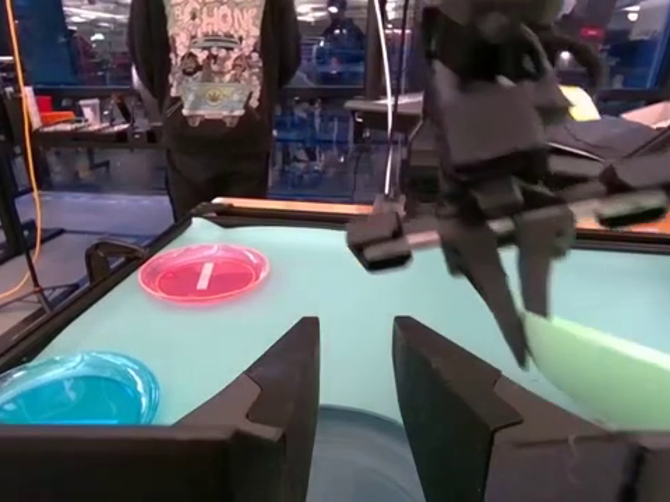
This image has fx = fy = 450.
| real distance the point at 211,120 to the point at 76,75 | 2.921 m. |
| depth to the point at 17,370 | 0.366 m. |
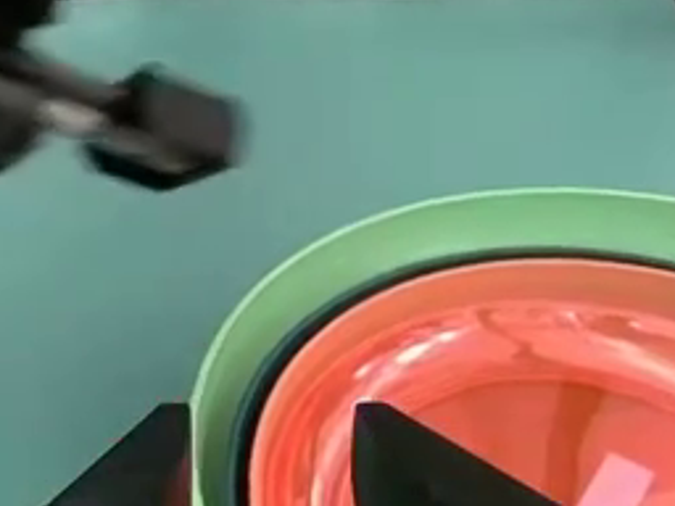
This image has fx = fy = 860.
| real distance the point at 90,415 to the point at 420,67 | 0.328 m. |
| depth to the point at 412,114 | 0.479 m. |
